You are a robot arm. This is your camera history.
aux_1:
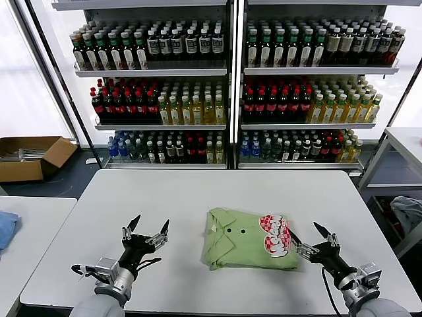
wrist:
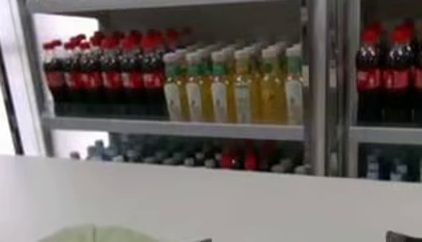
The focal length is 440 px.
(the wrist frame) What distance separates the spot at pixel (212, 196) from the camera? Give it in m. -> That's 0.58m.
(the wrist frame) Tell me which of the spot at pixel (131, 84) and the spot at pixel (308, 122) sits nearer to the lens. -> Looks like the spot at pixel (308, 122).
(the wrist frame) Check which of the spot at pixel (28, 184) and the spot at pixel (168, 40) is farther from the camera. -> The spot at pixel (168, 40), by depth.
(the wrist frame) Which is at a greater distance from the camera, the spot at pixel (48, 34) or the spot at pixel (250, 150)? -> The spot at pixel (48, 34) is further.
